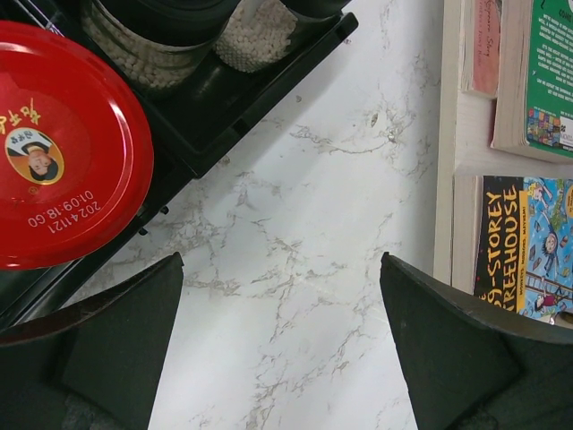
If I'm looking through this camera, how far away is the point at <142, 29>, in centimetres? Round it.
14cm
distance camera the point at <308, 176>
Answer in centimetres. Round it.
29cm
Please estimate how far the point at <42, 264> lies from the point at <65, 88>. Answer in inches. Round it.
2in
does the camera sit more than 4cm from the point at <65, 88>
Yes
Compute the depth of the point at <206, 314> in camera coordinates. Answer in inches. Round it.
10in
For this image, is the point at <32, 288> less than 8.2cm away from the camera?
No
